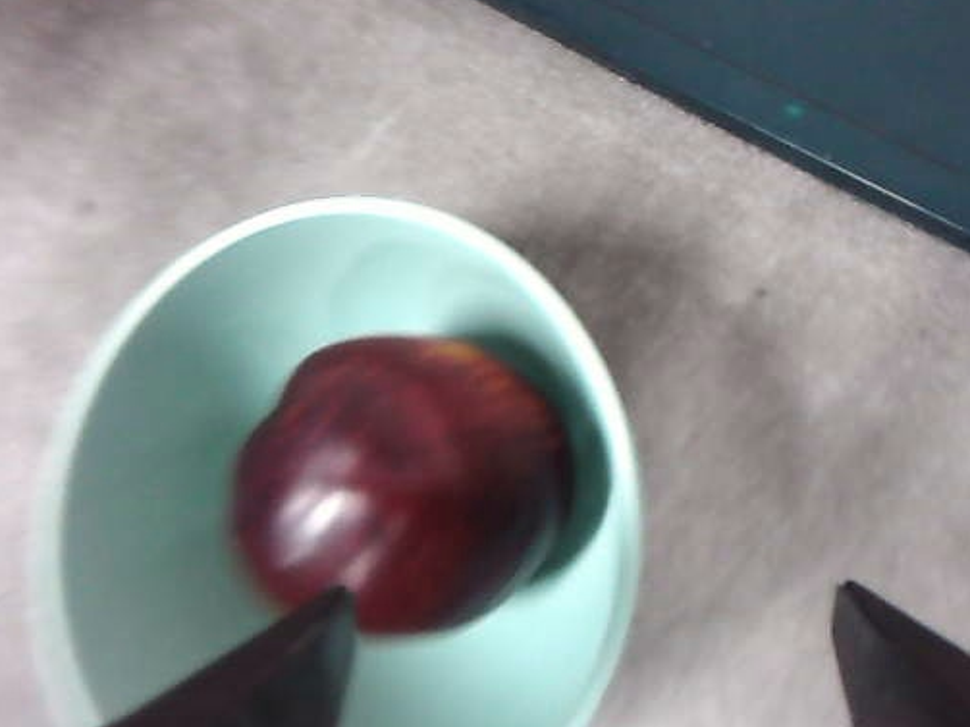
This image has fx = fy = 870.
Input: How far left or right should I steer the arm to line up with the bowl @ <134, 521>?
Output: It's 4 in to the left.
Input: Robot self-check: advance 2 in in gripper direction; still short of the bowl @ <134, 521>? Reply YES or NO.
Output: YES.
